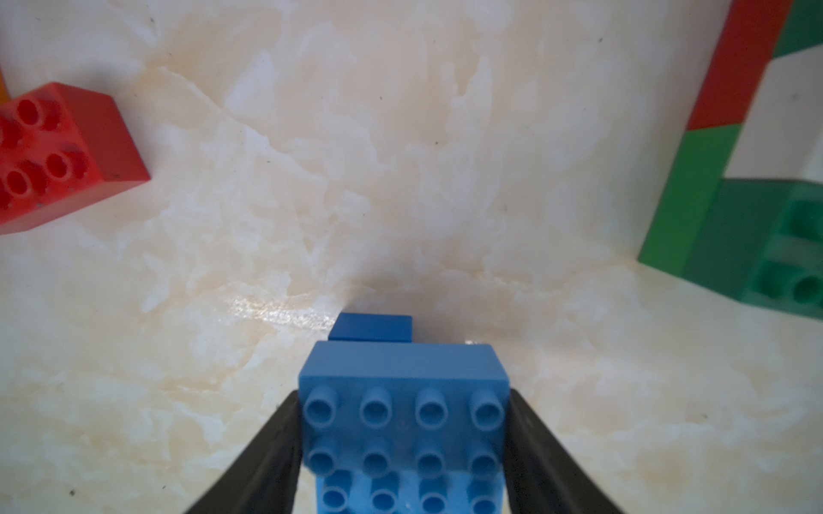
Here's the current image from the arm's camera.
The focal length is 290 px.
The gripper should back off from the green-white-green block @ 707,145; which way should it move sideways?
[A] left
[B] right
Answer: A
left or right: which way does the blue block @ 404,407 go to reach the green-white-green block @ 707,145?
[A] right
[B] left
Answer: A
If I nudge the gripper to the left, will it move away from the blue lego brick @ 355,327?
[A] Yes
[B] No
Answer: B
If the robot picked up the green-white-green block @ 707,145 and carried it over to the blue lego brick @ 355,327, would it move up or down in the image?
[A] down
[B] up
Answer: A
